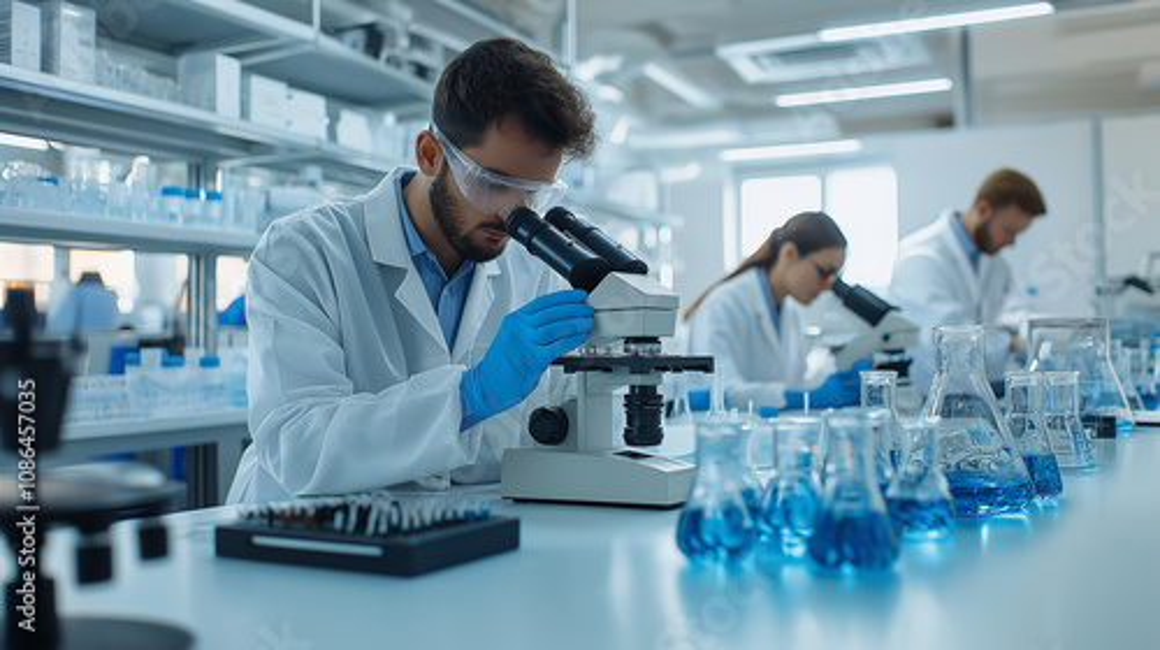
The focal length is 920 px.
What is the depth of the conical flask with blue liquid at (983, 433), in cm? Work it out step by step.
Edges: (940, 325), (997, 514)
True size ≈ 26.9 cm
Size in pixels = √((997 − 940)² + (514 − 325)²) = 197 px
Depth = focal length × true size / size in pixels = 920 × 26.9 / 197 = 125.6 cm
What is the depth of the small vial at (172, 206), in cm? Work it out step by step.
Edges: (172, 185), (172, 222)
True size ≈ 12.5 cm
Size in pixels = 222 − 185 = 37 px
Depth = focal length × true size / size in pixels = 920 × 12.5 / 37 = 310.8 cm
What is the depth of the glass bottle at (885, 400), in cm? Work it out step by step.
Edges: (878, 370), (882, 483)
True size ≈ 16.9 cm
Size in pixels = √((882 − 878)² + (483 − 370)²) = 113 px
Depth = focal length × true size / size in pixels = 920 × 16.9 / 113 = 137.6 cm
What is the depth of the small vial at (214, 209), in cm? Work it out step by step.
Edges: (213, 190), (213, 225)
True size ≈ 12.4 cm
Size in pixels = 225 − 190 = 35 px
Depth = focal length × true size / size in pixels = 920 × 12.4 / 35 = 325.9 cm
